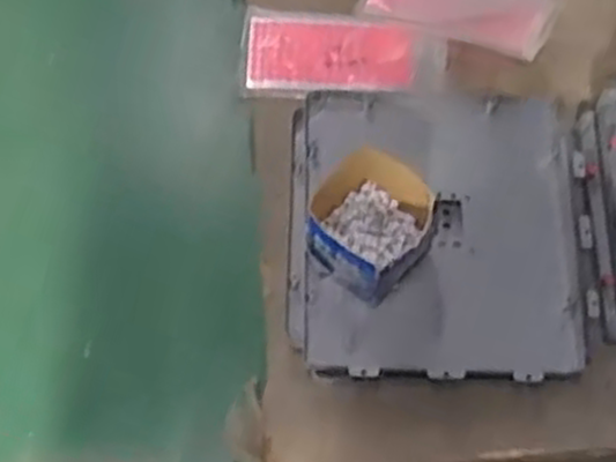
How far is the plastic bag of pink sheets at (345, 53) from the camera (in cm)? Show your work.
Endpoints: (243, 51), (446, 59)
Real size ≈ 33.1 cm
Apparent size = sqrt((446 - 243)^2 + (59 - 51)^2) = 203 px
Focal length ≈ 900 px
Depth = focal length * real size / apparent size = 900 * 33.1 / 203 = 146.7 cm
